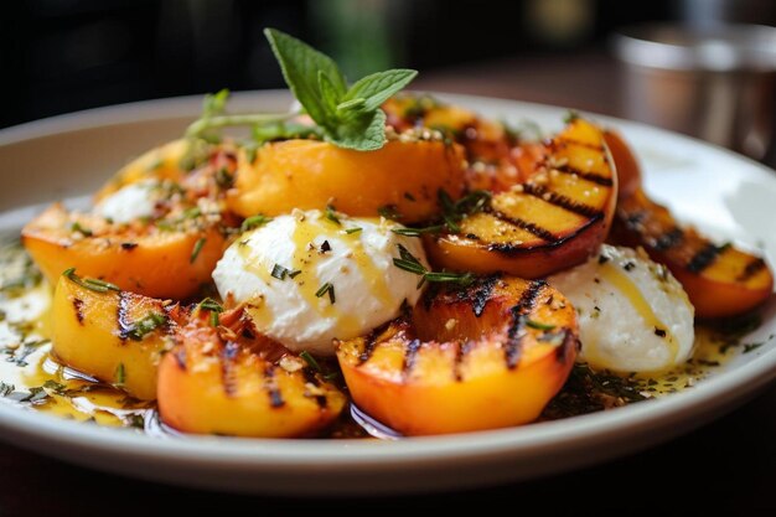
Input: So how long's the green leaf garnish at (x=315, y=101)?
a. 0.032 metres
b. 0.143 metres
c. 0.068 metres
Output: c.
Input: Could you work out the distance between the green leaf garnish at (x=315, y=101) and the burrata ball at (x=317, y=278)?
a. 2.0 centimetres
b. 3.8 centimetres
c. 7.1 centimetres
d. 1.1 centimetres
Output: c.
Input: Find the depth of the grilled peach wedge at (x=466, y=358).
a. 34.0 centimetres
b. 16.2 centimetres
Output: a.
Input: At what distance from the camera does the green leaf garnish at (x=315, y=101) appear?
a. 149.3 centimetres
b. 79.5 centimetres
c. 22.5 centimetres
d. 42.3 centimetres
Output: d.
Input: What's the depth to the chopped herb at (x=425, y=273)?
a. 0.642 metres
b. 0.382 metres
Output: b.
